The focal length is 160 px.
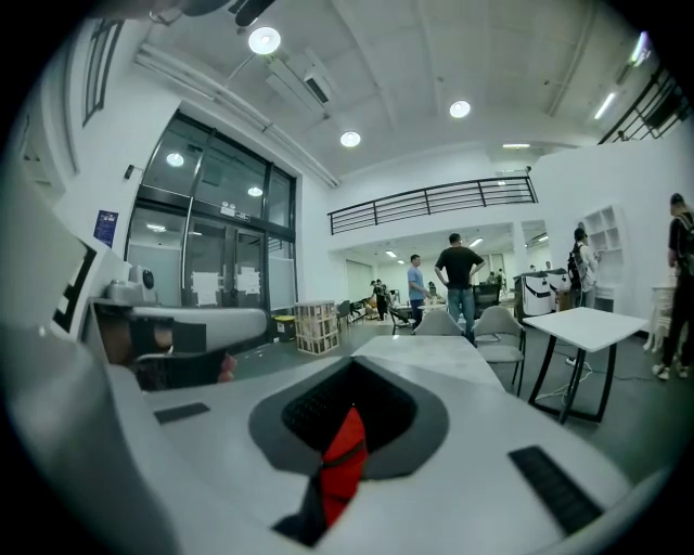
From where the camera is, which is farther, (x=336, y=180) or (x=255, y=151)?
(x=336, y=180)

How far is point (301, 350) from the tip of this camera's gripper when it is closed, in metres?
3.050

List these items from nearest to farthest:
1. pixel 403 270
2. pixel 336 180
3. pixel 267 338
pixel 267 338, pixel 336 180, pixel 403 270

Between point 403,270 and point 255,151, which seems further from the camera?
point 403,270

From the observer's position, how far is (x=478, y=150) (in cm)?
306.0

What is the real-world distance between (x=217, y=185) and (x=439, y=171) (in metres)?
5.048

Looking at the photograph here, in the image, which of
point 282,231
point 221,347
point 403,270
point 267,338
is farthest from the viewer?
point 403,270

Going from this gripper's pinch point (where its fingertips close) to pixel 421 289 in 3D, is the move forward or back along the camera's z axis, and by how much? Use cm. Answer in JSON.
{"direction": "forward", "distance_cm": 271.2}

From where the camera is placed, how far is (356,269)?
226.58 inches

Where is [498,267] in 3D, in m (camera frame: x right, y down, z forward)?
(3.945, -0.258, 3.606)

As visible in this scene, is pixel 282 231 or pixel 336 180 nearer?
pixel 282 231

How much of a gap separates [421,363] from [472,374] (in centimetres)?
22.8

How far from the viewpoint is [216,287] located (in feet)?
7.560

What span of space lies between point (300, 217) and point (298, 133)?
6.870 ft

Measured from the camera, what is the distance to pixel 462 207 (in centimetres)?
334.2

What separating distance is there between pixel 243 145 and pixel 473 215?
5.424 meters

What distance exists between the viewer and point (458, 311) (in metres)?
2.117

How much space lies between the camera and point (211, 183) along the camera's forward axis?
2199 mm

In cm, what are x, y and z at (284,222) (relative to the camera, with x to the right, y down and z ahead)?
(-170.2, -134.2, 379.6)

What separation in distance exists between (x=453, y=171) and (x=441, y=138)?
989 mm

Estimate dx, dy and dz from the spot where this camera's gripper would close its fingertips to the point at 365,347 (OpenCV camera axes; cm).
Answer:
(8.5, 38.1, 84.9)

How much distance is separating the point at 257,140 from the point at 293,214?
6.372 feet

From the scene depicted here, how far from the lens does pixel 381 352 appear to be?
2.788ft

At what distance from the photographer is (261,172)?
124.69 inches

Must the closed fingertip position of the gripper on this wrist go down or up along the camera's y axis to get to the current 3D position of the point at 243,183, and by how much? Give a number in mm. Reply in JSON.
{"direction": "up", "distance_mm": 1994}

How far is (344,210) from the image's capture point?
473.7 centimetres

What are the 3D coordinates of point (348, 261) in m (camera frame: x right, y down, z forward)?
(-0.152, -0.502, 5.500)
